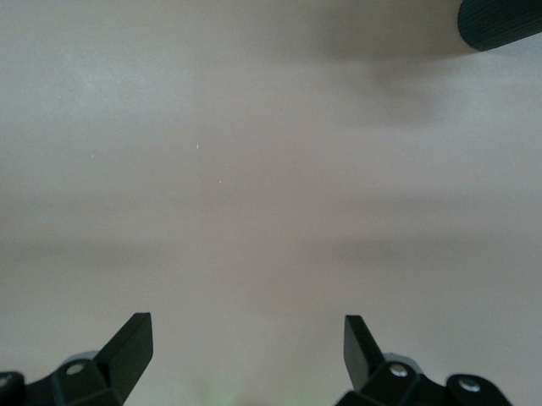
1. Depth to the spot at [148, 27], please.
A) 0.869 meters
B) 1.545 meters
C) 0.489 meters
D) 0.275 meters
C) 0.489 meters
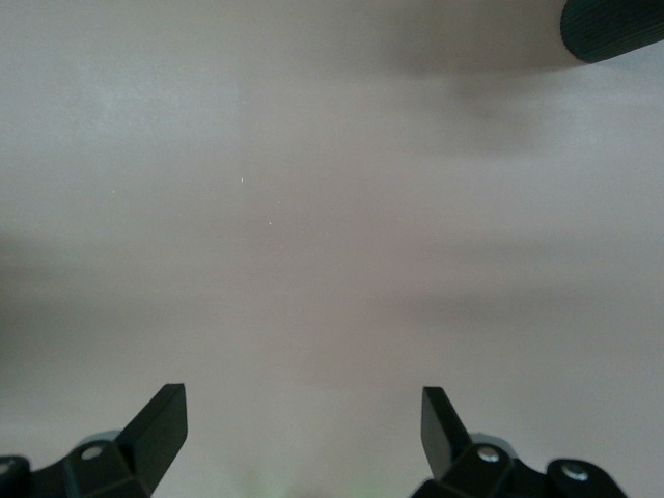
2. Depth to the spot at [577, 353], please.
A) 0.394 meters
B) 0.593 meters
B) 0.593 meters
